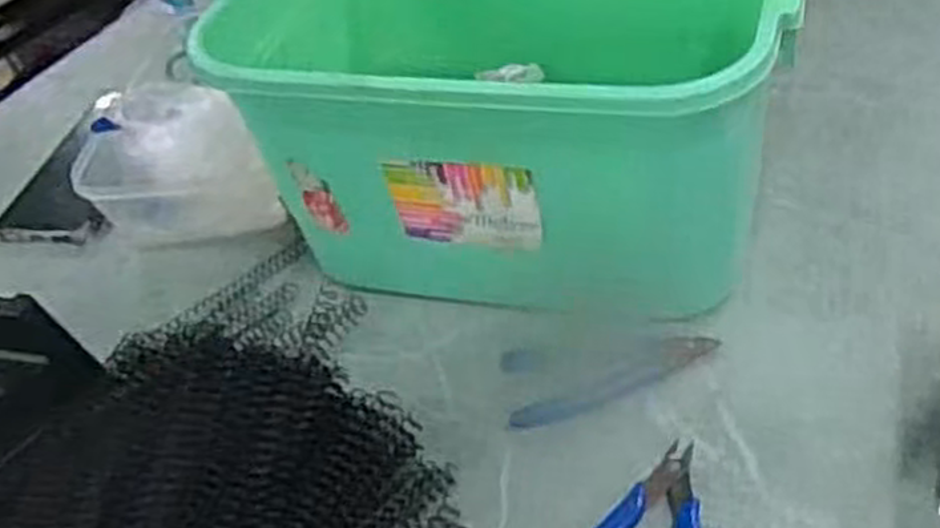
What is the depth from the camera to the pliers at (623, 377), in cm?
58.7
